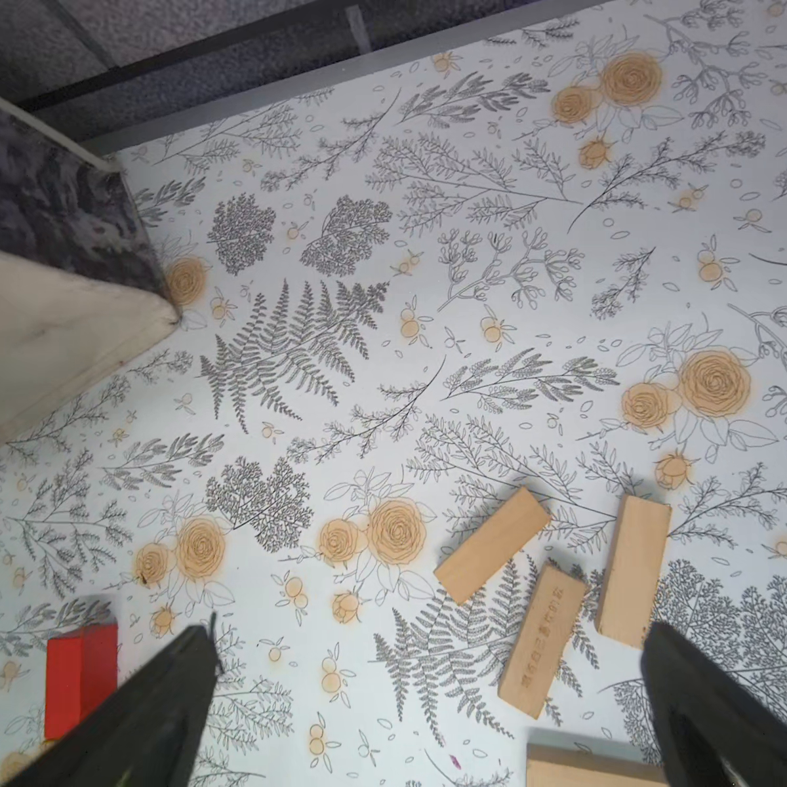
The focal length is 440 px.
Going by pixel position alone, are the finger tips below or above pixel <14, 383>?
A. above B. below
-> B.
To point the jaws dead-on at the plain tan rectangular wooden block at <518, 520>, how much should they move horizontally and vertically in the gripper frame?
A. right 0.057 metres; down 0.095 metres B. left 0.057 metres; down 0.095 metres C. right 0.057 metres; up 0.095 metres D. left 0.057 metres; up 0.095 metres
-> A.
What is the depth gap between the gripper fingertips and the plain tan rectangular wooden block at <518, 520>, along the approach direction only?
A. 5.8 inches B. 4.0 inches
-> A.
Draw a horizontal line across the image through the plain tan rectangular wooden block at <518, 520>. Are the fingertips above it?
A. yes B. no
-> B.
